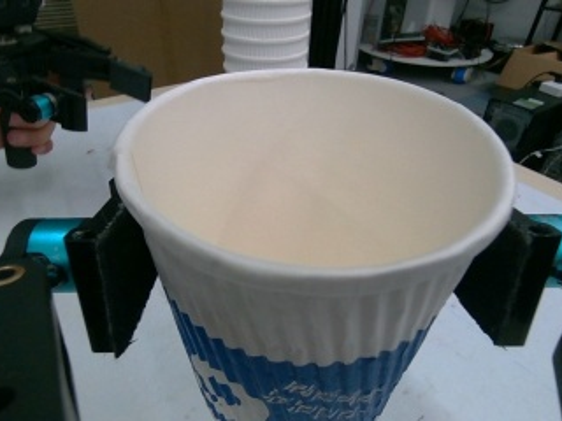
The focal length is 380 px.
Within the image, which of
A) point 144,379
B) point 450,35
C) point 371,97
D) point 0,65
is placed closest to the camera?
point 371,97

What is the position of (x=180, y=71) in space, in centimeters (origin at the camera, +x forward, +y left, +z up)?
(175.5, 47.1, 65.2)

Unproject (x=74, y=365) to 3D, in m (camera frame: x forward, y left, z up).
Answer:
(0.218, 0.122, -0.092)

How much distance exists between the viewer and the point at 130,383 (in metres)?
0.211

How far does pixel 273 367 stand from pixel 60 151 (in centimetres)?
44.3

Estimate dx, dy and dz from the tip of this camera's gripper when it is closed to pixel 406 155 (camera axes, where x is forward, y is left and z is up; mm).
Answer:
(-15, -28, 22)

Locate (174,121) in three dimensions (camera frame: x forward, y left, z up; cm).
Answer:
(9.0, 2.6, 2.1)

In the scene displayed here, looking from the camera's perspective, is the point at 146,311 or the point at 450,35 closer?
the point at 146,311

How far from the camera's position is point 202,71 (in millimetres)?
1779

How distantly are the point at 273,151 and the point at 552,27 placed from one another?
3.466 metres

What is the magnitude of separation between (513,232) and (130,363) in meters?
0.215

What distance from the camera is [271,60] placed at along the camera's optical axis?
0.320 metres

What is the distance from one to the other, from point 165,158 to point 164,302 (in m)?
0.192

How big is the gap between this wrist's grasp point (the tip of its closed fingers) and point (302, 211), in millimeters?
9

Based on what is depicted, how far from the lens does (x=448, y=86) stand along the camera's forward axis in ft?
8.581

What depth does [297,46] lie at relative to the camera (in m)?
0.326

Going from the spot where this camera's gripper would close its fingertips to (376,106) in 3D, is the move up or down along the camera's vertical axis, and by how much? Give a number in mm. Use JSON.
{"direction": "up", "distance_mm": 36}

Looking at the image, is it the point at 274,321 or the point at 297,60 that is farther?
the point at 297,60

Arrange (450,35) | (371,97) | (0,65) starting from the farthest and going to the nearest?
(450,35), (0,65), (371,97)

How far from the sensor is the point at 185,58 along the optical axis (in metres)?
1.730

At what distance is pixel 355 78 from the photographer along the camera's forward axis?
4.02 inches

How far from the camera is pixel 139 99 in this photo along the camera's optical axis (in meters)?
0.301

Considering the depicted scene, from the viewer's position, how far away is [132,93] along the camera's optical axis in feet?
0.988

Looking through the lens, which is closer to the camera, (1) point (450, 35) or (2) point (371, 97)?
(2) point (371, 97)

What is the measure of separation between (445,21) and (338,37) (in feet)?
6.914

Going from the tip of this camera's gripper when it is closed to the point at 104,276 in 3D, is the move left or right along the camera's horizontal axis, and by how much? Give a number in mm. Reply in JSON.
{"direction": "left", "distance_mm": 37}

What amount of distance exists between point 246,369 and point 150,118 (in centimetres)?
5.7
